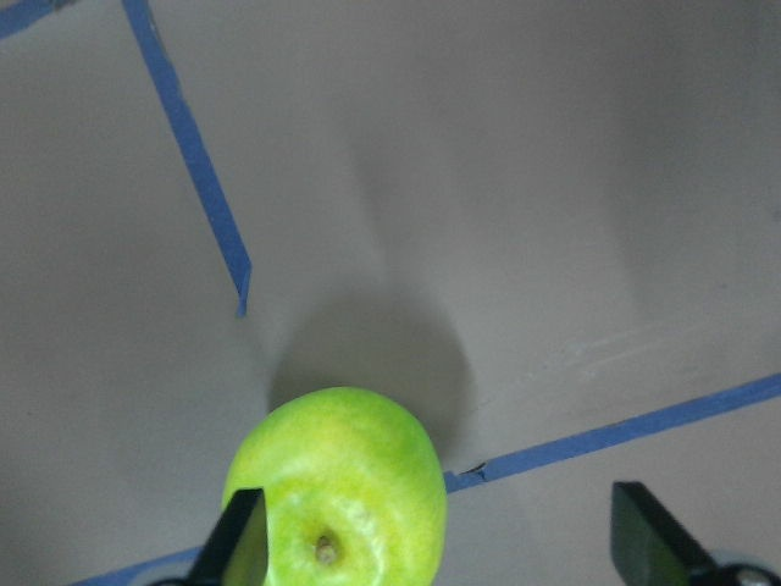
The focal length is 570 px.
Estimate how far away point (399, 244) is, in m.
0.226
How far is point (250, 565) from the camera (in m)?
0.130
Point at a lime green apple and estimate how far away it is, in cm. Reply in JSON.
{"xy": [343, 460], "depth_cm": 18.4}
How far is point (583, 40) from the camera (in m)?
0.208
